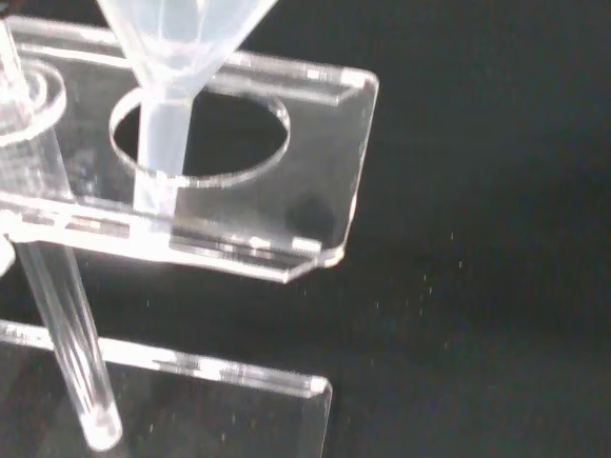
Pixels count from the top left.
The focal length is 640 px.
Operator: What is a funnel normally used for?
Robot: It is used to guide liquids or powders into a narrow opening.
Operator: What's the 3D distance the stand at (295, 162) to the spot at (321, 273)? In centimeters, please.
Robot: Roughly 23.1 centimetres.
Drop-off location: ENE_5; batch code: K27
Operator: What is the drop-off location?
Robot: The drop-off location is ENE_5.
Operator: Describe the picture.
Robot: A translucent funnel and a clear tube sit in holes of a transparent stand against a dark background.
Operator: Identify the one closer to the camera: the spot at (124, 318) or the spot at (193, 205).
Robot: The spot at (193, 205) is closer.
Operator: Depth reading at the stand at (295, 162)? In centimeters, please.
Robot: Approximately 16.1 centimetres.
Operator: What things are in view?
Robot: Funnel, clear rack, glass tube, dark surface
